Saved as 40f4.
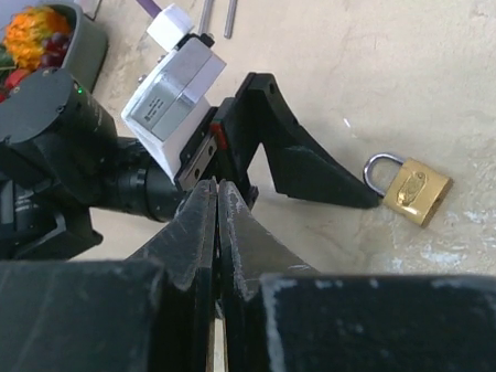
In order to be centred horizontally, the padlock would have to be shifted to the left.
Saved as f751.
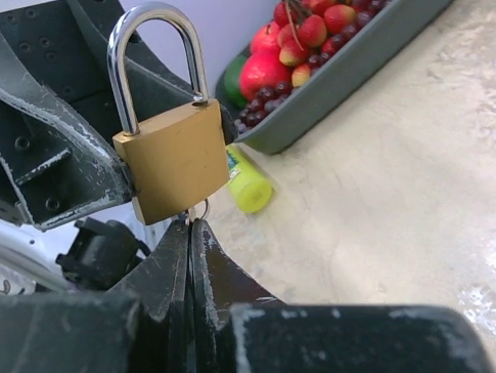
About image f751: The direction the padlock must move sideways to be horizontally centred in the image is right.
